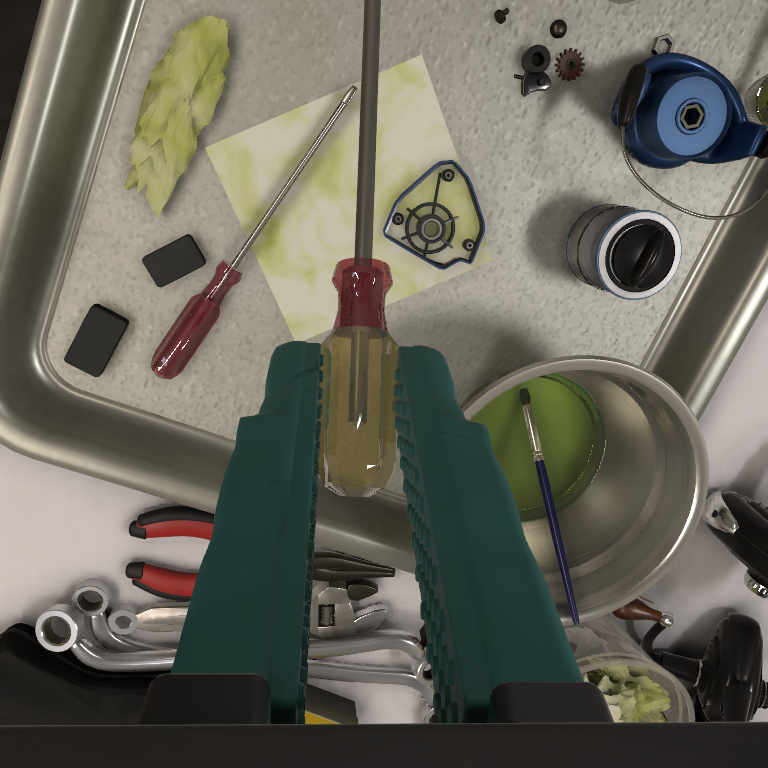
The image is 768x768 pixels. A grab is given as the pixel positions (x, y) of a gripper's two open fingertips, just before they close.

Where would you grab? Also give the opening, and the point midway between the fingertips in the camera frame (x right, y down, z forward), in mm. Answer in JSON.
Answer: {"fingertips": [[410, 282], [473, 140]], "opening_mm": 68, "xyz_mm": [26, -77, 314]}

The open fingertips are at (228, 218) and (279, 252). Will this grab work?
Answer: Yes

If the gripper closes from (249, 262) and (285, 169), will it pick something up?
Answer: No

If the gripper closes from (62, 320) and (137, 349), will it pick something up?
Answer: Yes

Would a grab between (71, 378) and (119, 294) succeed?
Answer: Yes

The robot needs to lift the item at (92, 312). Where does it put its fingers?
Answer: [[70, 377], [122, 296]]

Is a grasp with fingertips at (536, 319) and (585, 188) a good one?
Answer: No

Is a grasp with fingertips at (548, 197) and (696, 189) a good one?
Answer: No

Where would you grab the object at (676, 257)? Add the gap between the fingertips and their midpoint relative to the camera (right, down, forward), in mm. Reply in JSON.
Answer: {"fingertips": [[594, 312], [645, 182]], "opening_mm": 60, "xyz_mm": [106, -60, 312]}

